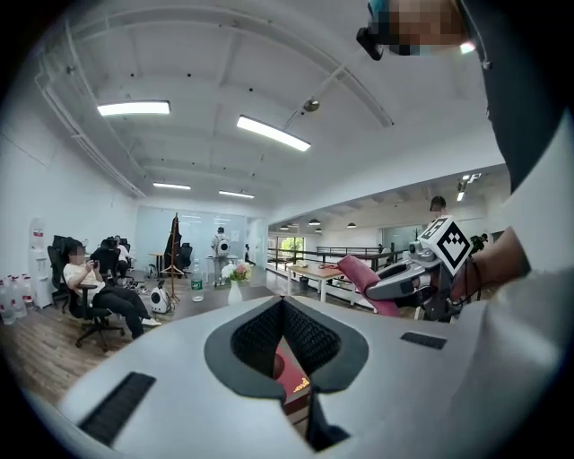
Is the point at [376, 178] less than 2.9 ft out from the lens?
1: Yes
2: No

2

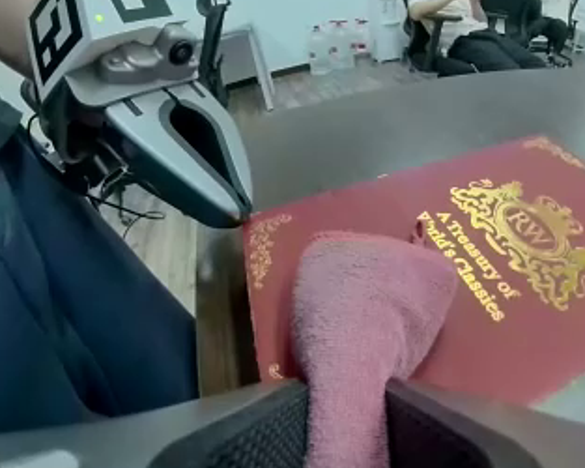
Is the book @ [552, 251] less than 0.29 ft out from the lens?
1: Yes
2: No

2

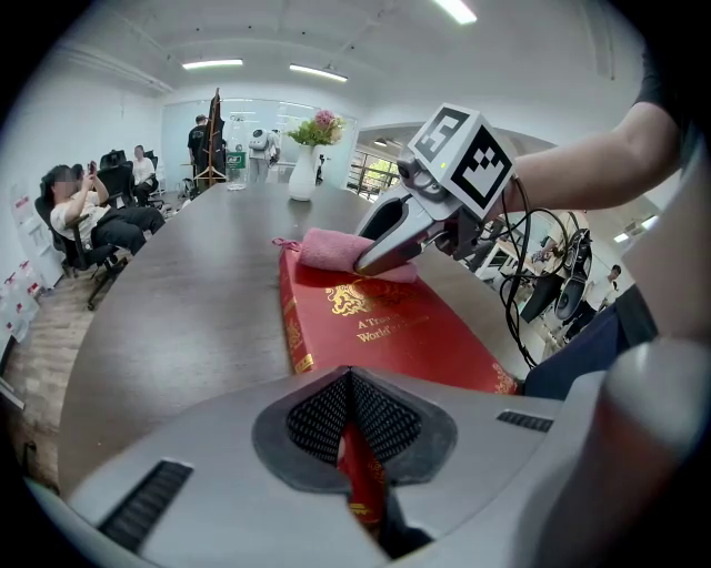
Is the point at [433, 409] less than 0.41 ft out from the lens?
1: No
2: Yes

2

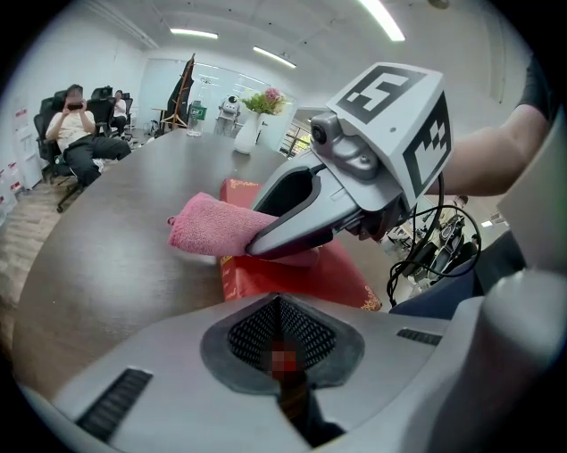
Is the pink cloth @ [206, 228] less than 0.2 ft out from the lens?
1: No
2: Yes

1

